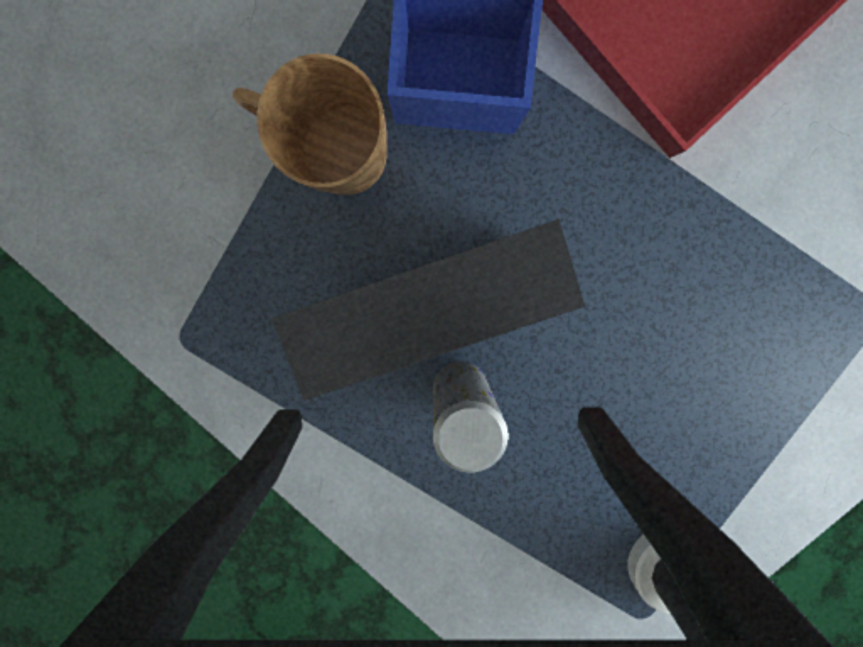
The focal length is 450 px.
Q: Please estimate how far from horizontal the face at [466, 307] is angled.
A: About 0°
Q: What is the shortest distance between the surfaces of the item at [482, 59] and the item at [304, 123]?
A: About 8 mm
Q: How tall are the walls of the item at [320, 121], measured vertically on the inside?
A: About 86 mm
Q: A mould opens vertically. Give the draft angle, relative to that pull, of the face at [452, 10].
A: About 0°
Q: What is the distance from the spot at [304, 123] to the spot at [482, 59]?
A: About 168 mm
